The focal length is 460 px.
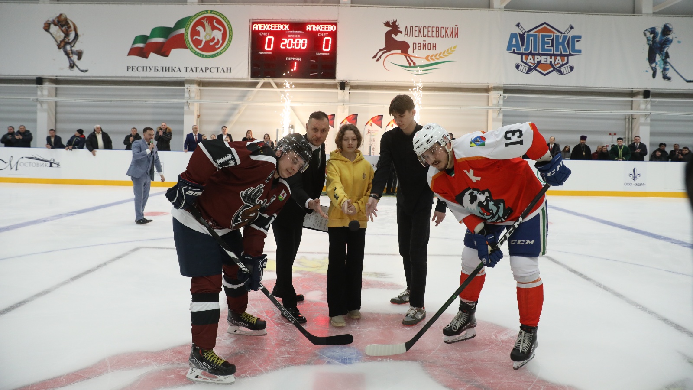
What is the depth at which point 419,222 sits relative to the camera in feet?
9.02

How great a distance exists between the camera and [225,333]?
254 cm

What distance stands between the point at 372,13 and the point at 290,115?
12.7 ft

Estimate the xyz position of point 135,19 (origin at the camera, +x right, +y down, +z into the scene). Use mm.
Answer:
(-6033, -5016, 13062)

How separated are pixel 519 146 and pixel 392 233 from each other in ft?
12.6

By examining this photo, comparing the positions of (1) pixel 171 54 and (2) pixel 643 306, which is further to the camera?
(1) pixel 171 54

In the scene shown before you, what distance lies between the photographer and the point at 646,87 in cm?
1298

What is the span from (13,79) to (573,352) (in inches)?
697

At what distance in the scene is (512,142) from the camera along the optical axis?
2117 mm

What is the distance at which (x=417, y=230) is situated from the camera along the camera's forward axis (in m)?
2.75

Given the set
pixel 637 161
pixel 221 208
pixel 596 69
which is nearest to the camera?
pixel 221 208

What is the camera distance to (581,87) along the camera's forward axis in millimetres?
13320

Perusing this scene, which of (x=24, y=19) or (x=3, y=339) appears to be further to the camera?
(x=24, y=19)

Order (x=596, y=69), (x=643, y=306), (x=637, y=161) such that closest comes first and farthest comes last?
(x=643, y=306), (x=637, y=161), (x=596, y=69)

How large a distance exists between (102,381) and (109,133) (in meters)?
14.8

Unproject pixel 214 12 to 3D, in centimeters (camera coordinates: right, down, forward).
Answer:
(-376, -518, 1297)

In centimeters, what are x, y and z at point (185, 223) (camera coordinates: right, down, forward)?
(-71, 12, 200)

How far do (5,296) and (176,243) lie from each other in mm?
1822

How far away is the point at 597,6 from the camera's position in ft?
46.6

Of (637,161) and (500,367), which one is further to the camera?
(637,161)

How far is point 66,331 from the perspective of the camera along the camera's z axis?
2.47 metres

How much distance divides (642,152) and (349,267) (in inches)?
489

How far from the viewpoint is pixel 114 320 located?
2.67 meters
